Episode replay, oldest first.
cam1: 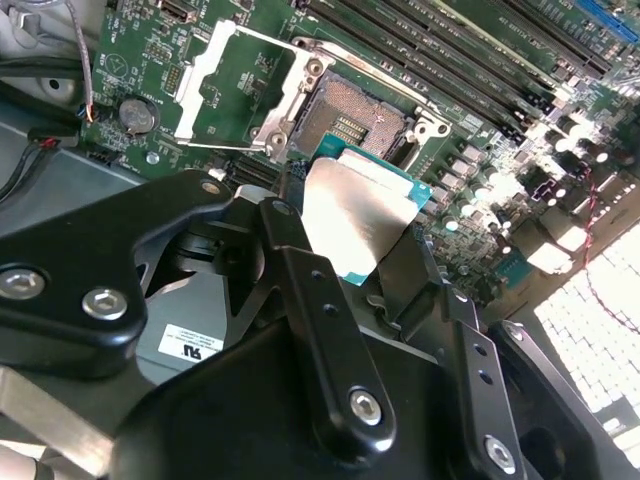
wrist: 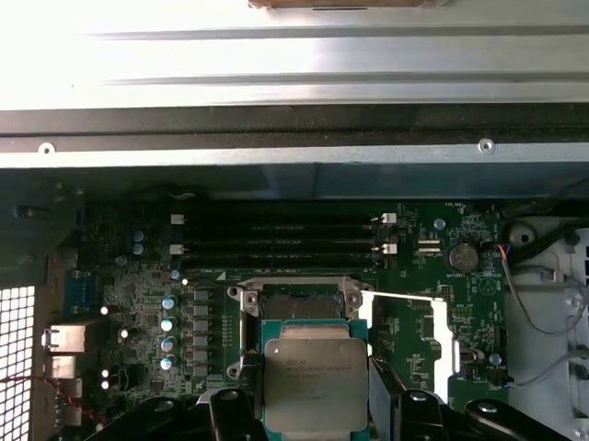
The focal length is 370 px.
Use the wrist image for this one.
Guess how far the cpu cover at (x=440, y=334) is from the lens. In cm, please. 20.4
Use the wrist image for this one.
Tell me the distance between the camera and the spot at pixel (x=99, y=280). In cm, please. 25.9
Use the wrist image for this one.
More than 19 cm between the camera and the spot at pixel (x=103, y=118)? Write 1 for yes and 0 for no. 0
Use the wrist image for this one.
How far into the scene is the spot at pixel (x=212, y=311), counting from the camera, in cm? 25.5
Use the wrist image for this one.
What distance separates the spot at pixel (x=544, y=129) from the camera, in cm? 11.1
